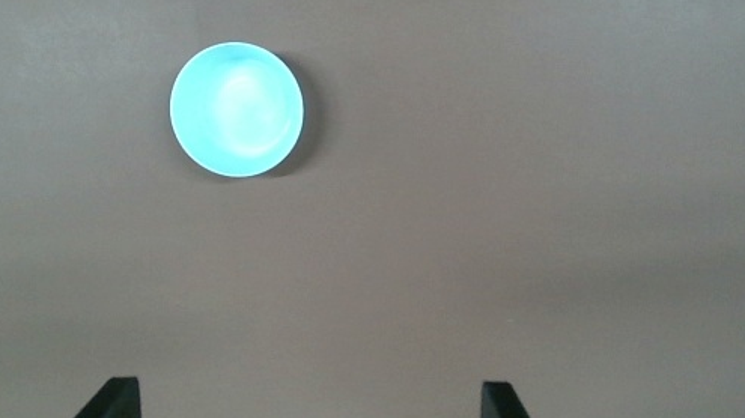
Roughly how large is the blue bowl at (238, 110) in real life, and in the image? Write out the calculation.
True size ≈ 12.3 cm
Opposite edges: (237, 42), (237, 176)
Size in pixels = 176 - 42 = 134 px
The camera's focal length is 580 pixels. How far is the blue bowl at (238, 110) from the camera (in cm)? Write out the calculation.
Distance = focal length × true size / size in pixels = 580 × 12.3 / 134 = 53.2 cm
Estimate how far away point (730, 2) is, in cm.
52.7
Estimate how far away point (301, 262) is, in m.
0.59
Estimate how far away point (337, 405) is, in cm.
61.0
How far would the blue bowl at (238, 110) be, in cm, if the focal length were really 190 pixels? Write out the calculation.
Distance = focal length × true size / size in pixels = 190 × 12.3 / 134 = 17.4 cm
